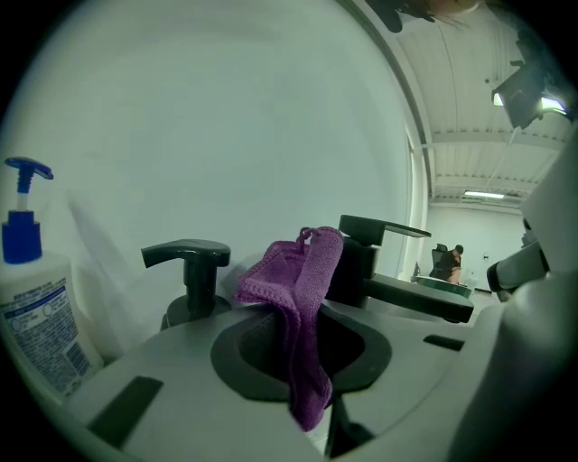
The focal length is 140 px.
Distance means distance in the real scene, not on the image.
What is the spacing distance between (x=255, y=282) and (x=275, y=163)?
0.13 meters

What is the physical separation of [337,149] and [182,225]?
0.25 meters

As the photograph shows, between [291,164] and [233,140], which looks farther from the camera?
[291,164]

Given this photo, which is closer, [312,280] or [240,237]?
[312,280]

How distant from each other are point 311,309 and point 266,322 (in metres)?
0.03

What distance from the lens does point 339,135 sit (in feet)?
0.69

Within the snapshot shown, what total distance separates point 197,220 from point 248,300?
0.265 ft

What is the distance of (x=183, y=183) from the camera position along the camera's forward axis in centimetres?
9.3

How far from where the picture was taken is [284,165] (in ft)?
0.50

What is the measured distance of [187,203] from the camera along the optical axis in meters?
0.10

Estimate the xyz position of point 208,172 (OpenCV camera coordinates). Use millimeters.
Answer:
(-74, -52, 104)

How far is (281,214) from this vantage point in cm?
15.9

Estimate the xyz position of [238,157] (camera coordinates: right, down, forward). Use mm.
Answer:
(-51, -73, 119)

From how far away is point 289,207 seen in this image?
0.541 feet

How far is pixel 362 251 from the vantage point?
12.5cm

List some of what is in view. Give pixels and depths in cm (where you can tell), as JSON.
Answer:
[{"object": "cloth", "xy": [308, 271], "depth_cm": 9.3}, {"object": "bottle", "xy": [32, 298]}, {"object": "black soap dispenser pump", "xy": [187, 258]}]

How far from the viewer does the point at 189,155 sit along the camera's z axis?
0.09 m
